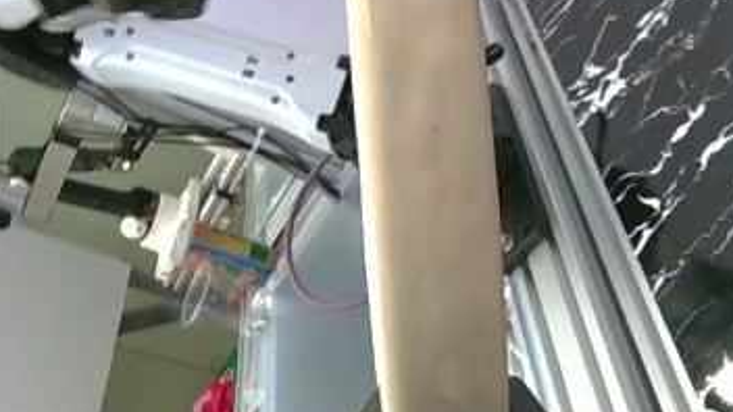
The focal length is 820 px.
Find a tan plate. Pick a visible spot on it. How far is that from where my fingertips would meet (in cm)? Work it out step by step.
Where the fingertips would meet: pixel (458, 385), depth: about 14.9 cm
Tan plate: pixel (415, 36), depth: about 8.8 cm
Forward = object depth - fingertip depth = 8.8 - 14.9 = -6.1 cm
Right of the fingertips: about -0.4 cm
Down from the fingertips: about -4.6 cm
Straight-line distance = sqrt(forward^2 + right^2 + down^2) = sqrt((-6.1)^2 + (-0.4)^2 + (-4.6)^2) = 7.7 cm
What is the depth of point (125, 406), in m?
2.91
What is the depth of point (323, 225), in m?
0.99
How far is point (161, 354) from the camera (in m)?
3.12
